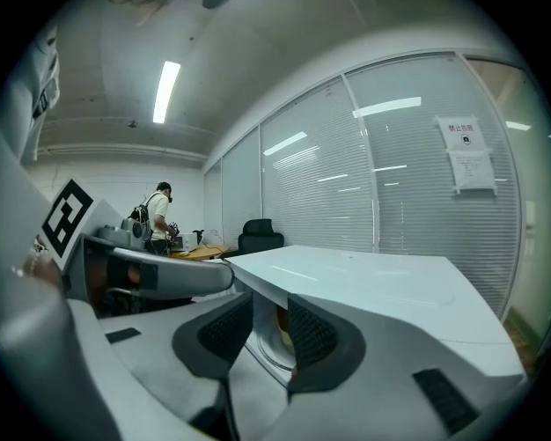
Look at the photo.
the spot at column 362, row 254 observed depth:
0.3 metres.
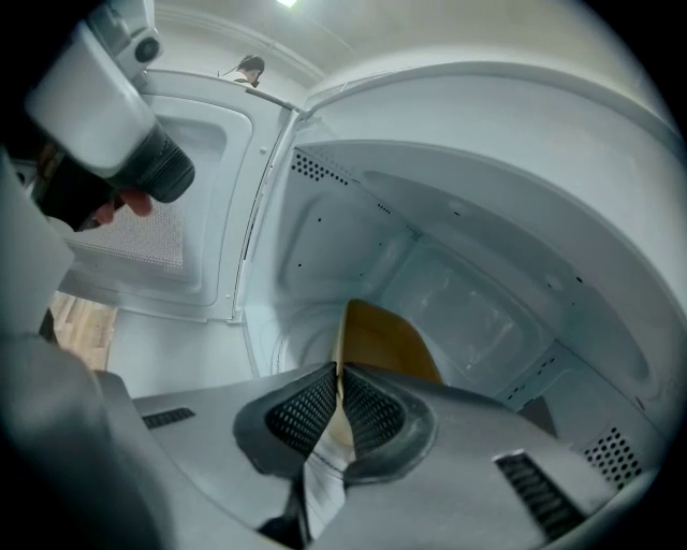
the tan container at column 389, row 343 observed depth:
0.2 metres.
